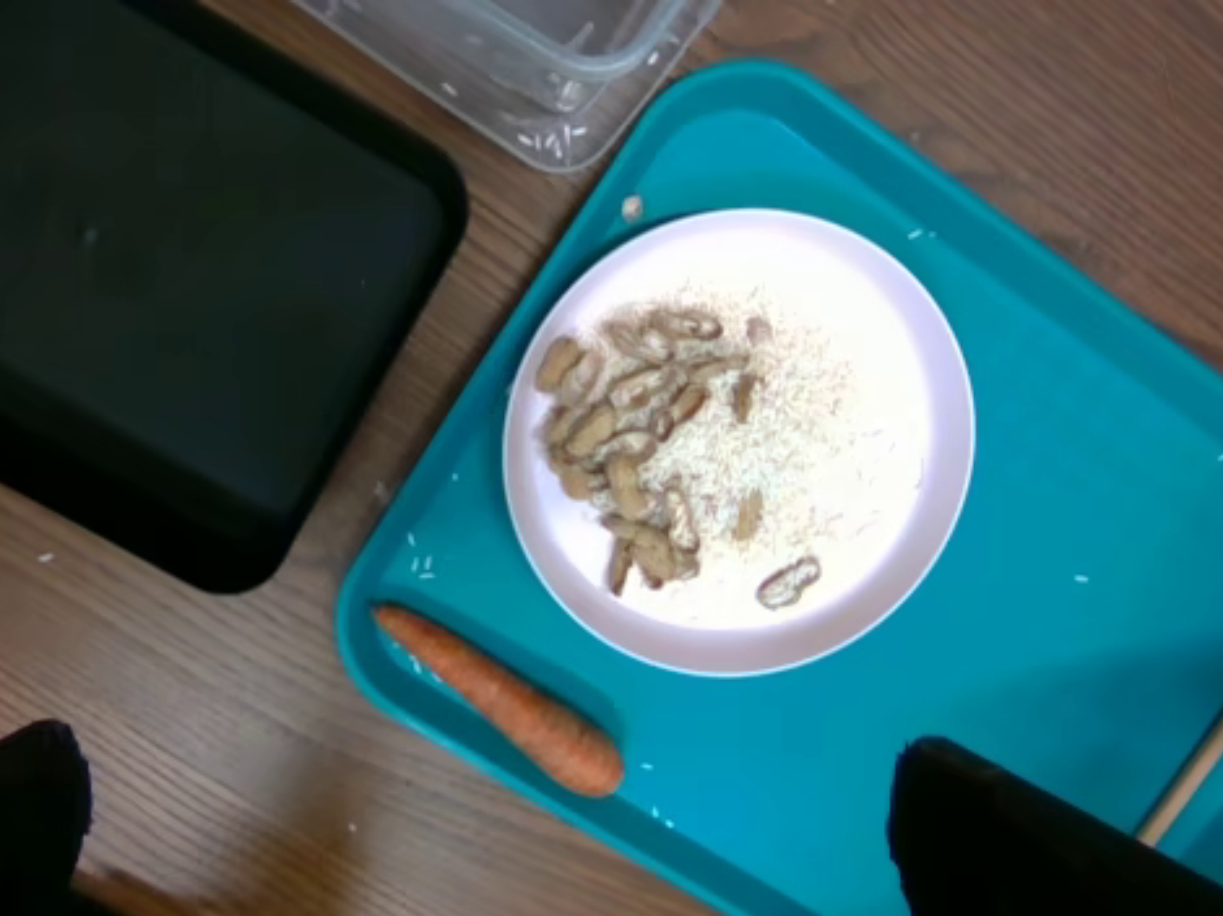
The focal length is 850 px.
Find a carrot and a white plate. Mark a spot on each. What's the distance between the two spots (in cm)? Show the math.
Carrot: at (550, 732), depth ≈ 35.0 cm
White plate: at (753, 251), depth ≈ 33.2 cm
Difference in the image plane ≈ 21.0 cm
Depth difference = 35.0 - 33.2 = 1.8 cm
Straight-line distance = √(difference in the image plane² + depth difference²) = √(21.0² + 1.8²) = 21.1 cm
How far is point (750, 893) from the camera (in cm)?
38.7
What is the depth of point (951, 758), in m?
0.09
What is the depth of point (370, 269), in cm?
33.7
